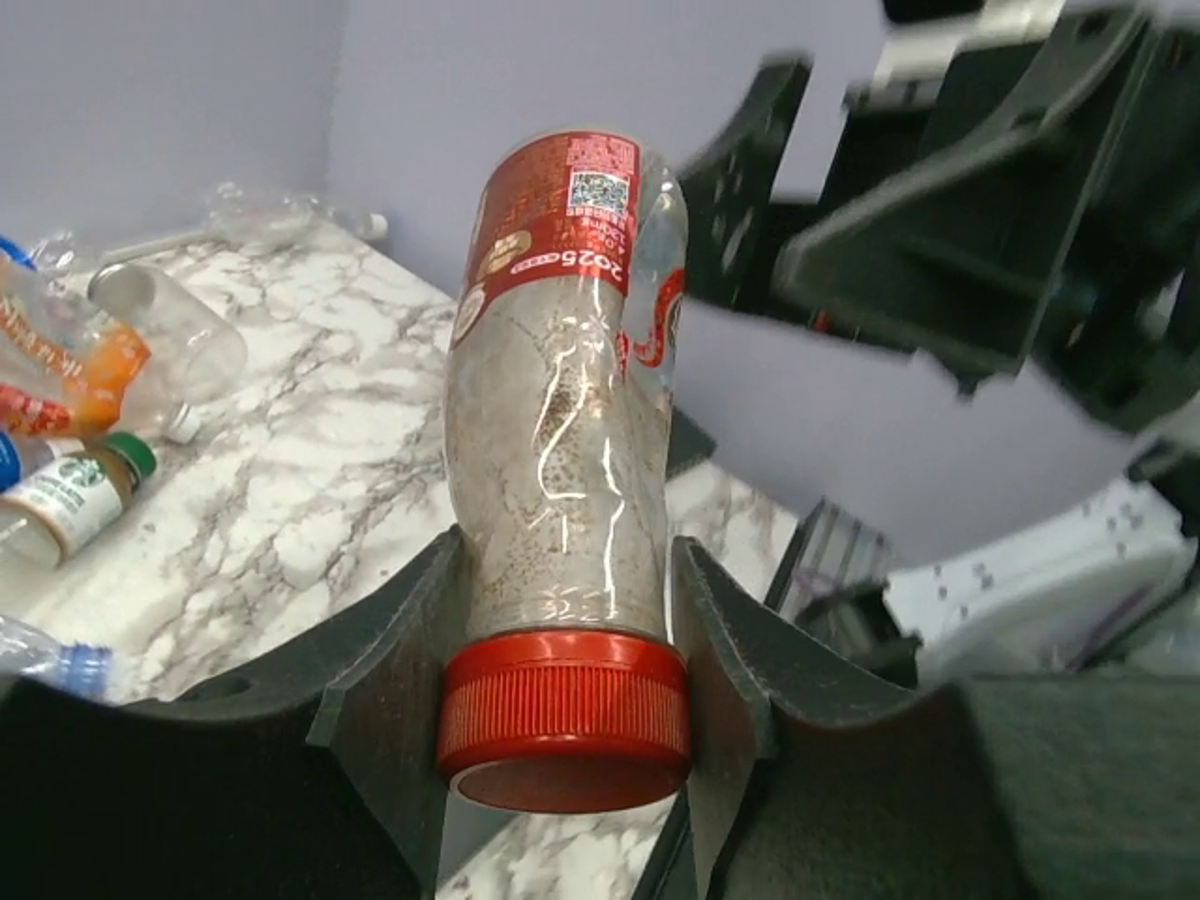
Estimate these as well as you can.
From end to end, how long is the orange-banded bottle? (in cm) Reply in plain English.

The overall length of the orange-banded bottle works out to 14.0 cm.

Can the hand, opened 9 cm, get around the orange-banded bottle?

yes

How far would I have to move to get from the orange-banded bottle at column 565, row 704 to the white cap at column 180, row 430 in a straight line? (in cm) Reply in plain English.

Going straight from the orange-banded bottle at column 565, row 704 to the white cap at column 180, row 430 covers 57.7 cm.

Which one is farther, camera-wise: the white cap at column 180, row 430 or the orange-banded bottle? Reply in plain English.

Comparing how far the white cap at column 180, row 430 and the orange-banded bottle are from the camera, the farther is the white cap.

